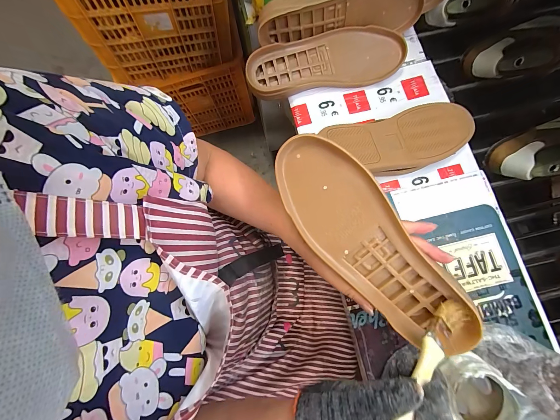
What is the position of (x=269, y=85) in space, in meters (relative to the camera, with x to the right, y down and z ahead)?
(-0.018, -0.211, 0.438)

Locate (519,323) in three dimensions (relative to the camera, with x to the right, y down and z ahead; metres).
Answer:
(0.339, 0.160, 0.363)

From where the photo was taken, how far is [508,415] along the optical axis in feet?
0.975

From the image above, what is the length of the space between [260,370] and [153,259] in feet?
1.112

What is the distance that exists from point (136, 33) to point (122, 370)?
34.53 inches

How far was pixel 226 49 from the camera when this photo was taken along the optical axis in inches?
34.55

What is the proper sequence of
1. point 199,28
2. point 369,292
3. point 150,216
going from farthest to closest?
point 199,28 → point 369,292 → point 150,216

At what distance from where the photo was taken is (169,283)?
24.7 cm

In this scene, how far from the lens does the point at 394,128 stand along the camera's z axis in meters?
0.393

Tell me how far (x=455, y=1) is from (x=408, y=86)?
0.182 meters

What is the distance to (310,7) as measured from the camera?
397 millimetres

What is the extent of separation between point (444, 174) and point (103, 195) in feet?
1.484

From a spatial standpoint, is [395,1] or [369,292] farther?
[395,1]

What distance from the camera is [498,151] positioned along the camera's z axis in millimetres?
439

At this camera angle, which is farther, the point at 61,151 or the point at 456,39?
the point at 456,39

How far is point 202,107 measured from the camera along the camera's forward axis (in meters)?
1.109

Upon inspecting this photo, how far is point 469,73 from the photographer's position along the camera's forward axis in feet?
1.628

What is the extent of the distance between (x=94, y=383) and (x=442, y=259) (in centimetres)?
30.6

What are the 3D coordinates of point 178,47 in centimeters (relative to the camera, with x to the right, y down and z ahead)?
(-32.1, -51.6, 81.7)

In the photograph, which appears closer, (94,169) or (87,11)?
(94,169)

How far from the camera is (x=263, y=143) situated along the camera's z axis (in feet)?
4.233

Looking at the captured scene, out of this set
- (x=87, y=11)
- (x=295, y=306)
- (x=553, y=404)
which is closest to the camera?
(x=553, y=404)

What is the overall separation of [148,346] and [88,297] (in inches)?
2.72
